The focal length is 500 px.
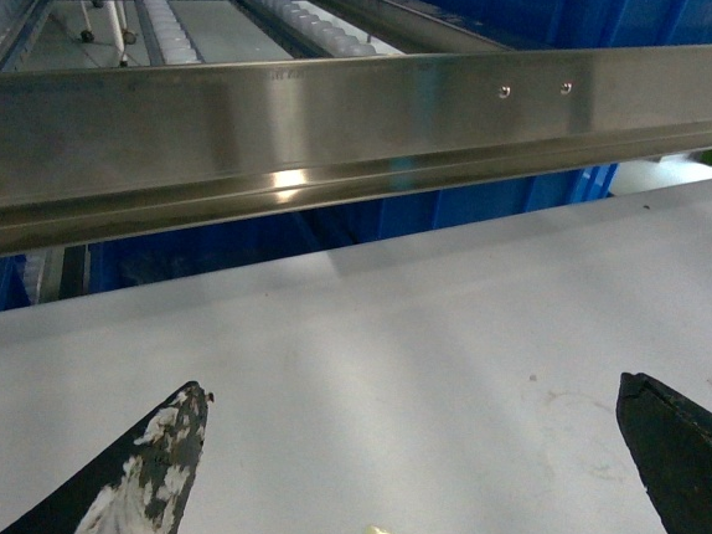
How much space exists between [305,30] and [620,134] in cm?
33.5

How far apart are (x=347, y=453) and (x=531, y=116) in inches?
10.89

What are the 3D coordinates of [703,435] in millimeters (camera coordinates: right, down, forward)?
(55, 27, 77)

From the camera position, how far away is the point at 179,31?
1.545 ft

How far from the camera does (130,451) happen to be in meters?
0.077

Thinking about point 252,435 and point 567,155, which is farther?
point 567,155

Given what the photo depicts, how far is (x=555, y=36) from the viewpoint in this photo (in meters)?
0.405

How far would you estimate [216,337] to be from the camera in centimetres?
36.2

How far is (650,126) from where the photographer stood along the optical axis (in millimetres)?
435

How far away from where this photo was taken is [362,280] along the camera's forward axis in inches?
16.49

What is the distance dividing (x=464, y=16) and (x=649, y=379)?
50.9cm

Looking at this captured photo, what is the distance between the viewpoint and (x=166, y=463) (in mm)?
82

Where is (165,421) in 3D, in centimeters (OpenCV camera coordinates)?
(-3.1, 2.6, 8.3)

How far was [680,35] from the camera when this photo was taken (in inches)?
16.48

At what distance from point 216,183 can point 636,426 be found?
0.916 ft

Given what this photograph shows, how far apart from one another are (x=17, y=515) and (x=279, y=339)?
0.177m

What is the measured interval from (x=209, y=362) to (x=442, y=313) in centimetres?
18.1

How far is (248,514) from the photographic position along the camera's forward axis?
0.900ft

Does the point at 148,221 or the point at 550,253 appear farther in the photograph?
the point at 550,253

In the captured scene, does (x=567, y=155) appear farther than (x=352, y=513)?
Yes

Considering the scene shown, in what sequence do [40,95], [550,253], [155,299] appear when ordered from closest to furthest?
[40,95], [155,299], [550,253]

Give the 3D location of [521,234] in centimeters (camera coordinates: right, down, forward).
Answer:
(16.3, -3.3, 49.1)

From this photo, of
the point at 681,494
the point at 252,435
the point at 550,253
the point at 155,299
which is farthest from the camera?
the point at 550,253
